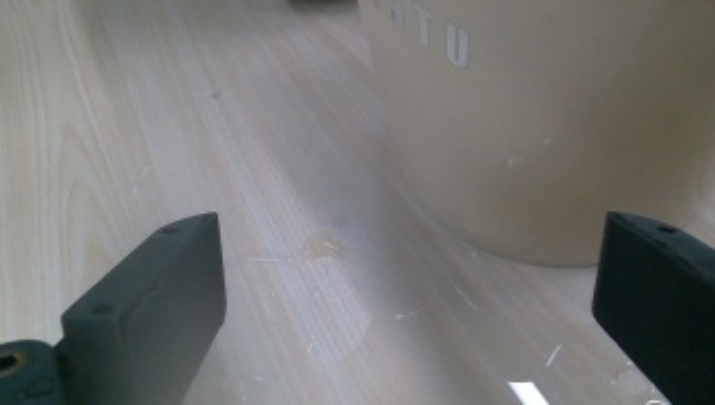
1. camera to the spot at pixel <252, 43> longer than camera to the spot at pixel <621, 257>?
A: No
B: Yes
B
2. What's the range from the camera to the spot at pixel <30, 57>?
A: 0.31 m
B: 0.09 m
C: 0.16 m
A
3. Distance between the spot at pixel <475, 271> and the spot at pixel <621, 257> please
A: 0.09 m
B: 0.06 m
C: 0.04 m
A
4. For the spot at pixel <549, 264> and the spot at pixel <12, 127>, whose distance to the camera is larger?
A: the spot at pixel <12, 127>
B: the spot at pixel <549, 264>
A
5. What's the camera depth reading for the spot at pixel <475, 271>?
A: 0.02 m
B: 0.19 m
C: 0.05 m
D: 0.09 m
B
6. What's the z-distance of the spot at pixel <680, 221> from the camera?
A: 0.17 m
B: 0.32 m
A
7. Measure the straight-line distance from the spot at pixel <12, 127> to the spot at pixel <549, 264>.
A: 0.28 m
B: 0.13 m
A
